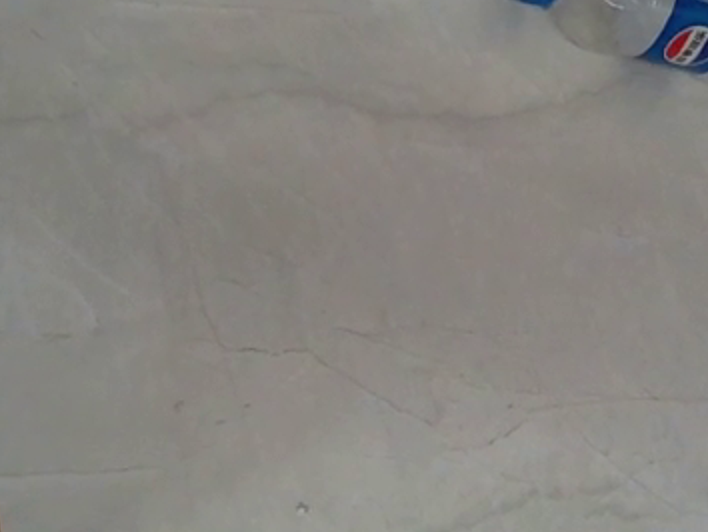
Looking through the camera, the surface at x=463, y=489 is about 33 centimeters away.
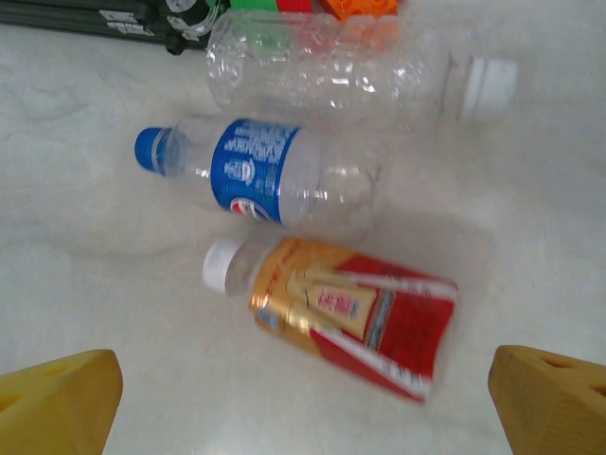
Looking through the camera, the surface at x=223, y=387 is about 24 centimeters away.
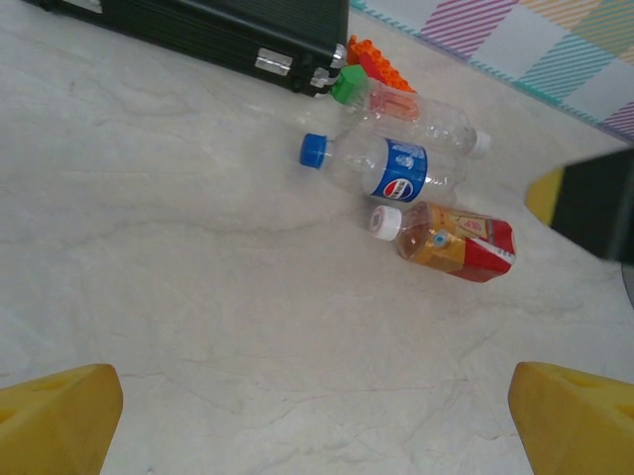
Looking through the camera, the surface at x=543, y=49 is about 54 centimeters away.
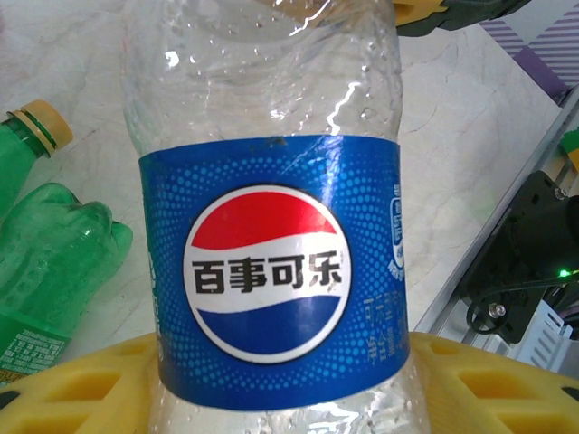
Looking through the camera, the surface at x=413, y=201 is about 33 centimeters away.
